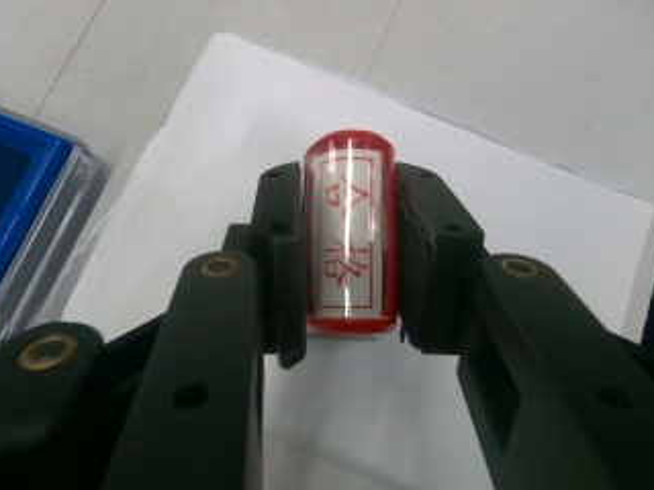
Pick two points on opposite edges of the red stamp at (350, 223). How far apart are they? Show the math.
True size ~ 4.7 cm
Endpoints: (350, 131), (350, 333)
Size in pixels = 333 - 131 = 202 px
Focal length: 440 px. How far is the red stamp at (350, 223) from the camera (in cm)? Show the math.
Depth = focal length * true size / size in pixels = 440 * 4.7 / 202 = 10.2 cm
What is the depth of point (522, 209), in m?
0.14
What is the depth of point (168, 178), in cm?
13.5
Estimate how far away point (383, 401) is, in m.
0.12
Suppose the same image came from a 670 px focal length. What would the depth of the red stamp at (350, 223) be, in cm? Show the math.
Depth = focal length * true size / size in pixels = 670 * 4.7 / 202 = 15.6 cm
